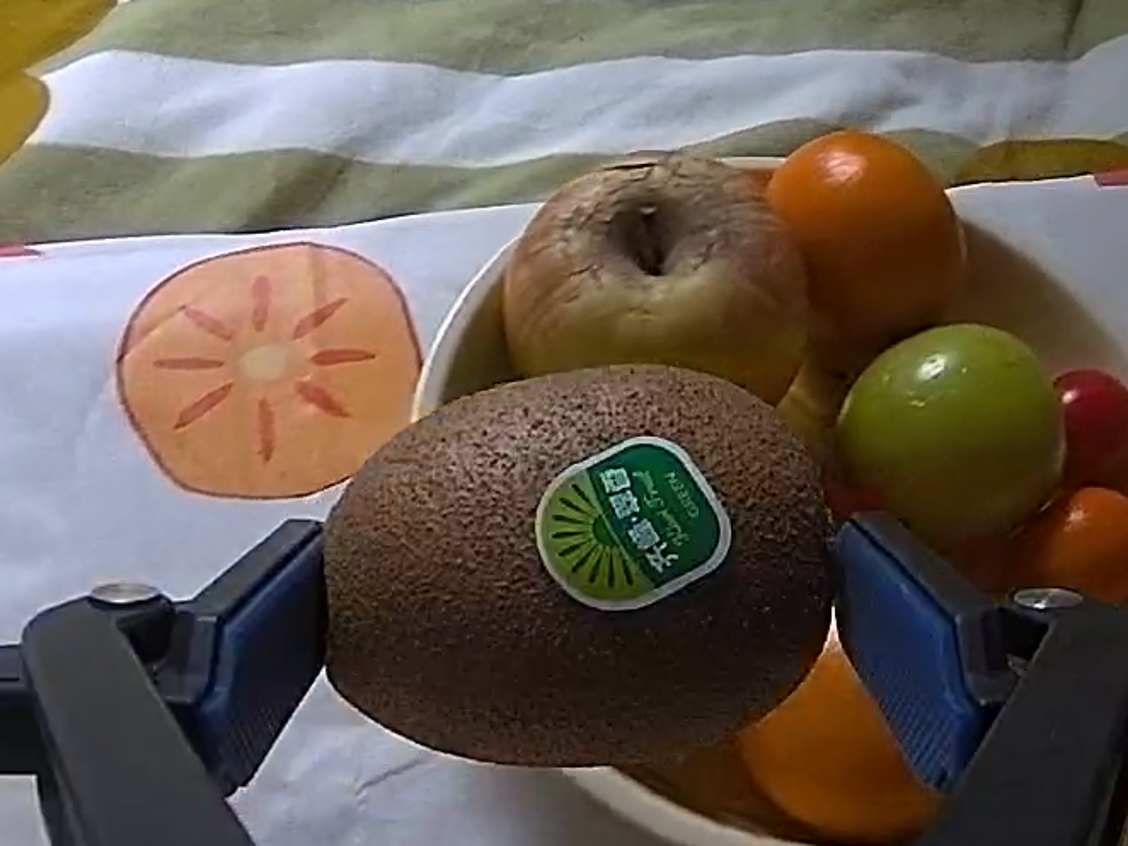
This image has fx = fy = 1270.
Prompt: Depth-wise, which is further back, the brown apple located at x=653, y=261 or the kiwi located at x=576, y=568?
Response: brown apple

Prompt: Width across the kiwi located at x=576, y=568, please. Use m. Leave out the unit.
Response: 0.056

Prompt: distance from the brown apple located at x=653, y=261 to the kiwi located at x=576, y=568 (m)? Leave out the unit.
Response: 0.163

